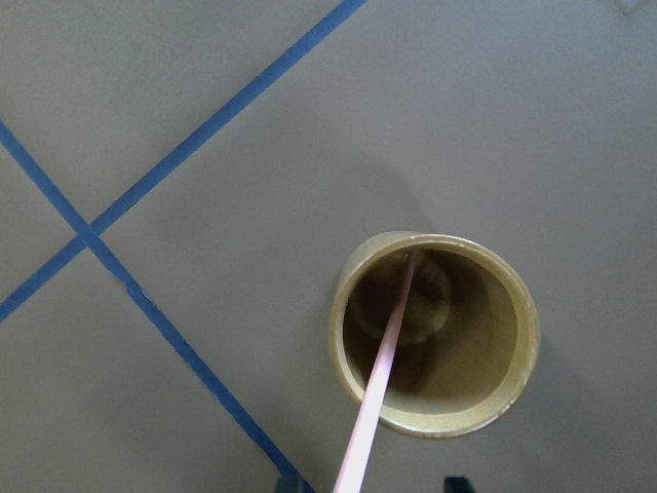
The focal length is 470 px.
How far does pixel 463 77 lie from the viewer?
1.016 ft

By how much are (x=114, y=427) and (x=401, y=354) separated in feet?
0.663

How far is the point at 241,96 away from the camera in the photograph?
31.4 centimetres

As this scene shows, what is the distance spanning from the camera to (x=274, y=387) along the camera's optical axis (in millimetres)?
320

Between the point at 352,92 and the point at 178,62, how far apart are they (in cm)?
11.7

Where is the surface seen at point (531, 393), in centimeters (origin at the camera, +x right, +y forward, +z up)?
(13.4, 31.5, -9.9)

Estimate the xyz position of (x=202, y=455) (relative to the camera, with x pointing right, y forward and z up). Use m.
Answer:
(-0.086, 0.322, -0.143)

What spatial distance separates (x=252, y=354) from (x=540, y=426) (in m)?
0.198

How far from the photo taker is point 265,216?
0.316 metres

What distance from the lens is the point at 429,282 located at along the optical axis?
30.5cm

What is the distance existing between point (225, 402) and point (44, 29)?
0.278m

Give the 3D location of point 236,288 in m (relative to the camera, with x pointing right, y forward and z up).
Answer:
(-0.062, 0.318, -0.029)

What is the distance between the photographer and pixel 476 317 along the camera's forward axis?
25.1 cm

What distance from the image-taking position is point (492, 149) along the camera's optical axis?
31.1 cm

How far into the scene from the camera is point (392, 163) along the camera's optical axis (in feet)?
1.026

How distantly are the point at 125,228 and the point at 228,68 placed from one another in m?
0.127

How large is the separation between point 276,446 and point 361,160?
0.657ft

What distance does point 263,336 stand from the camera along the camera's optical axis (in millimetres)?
319
